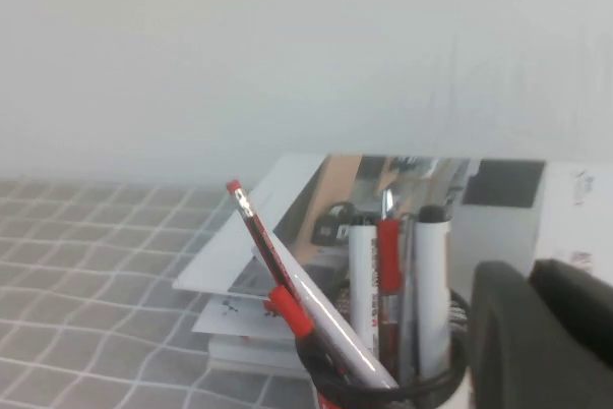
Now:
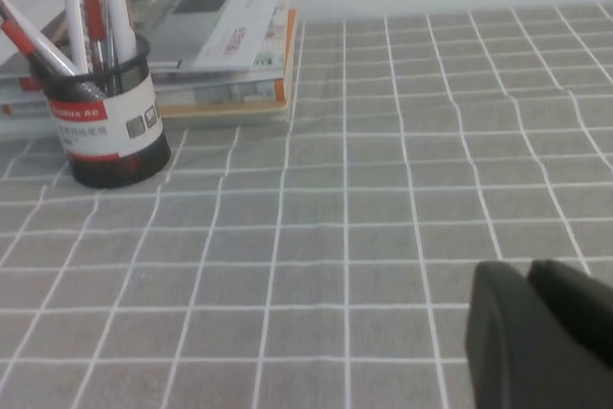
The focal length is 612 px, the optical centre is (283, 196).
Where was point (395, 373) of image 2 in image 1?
out of view
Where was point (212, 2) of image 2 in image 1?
[519, 188]
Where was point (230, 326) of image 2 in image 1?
out of view
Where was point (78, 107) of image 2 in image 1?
out of view
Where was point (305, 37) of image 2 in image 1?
out of view
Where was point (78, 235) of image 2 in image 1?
out of view
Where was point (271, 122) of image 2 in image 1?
out of view
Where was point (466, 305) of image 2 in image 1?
out of view
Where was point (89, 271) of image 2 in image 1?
out of view
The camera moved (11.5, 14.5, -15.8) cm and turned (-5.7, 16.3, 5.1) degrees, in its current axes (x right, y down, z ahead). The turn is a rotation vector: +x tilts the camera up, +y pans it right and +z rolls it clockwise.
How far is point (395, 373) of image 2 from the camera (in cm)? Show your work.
Same point in image 1: out of view, so can't triangulate
Estimated depth ≈ 32.9 cm
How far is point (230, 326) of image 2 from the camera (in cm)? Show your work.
Same point in image 1: out of view, so can't triangulate
Estimated depth ≈ 36.8 cm
